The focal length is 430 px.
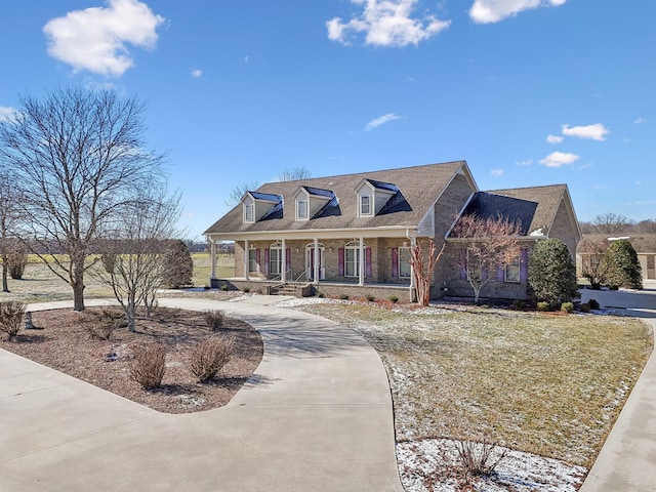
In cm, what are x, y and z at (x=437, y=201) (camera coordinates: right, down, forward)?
(521, -213, 2072)

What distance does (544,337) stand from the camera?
1198 centimetres

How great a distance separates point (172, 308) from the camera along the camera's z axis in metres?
17.8

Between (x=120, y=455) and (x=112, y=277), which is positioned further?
(x=112, y=277)

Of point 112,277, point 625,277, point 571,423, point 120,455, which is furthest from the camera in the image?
point 625,277

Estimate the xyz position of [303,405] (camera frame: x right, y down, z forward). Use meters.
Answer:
(-0.37, 2.43, 6.62)

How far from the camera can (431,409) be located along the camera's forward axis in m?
6.57

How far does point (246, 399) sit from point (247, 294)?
1685cm

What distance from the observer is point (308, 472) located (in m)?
4.56

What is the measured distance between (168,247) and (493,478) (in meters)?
11.6

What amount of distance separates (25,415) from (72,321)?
891 cm

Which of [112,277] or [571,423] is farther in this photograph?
[112,277]

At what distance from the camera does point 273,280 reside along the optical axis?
25.3 m

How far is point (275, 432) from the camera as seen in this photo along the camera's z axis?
219 inches

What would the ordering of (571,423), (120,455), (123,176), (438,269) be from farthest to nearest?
1. (438,269)
2. (123,176)
3. (571,423)
4. (120,455)

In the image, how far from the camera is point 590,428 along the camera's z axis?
19.4ft

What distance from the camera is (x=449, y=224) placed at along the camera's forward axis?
21.7 metres

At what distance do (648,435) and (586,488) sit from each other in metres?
2.07

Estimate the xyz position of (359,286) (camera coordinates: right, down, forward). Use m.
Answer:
(1.52, 1.96, 21.05)

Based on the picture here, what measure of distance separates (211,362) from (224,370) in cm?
82

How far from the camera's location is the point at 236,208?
2923cm

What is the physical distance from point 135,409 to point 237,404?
4.78ft
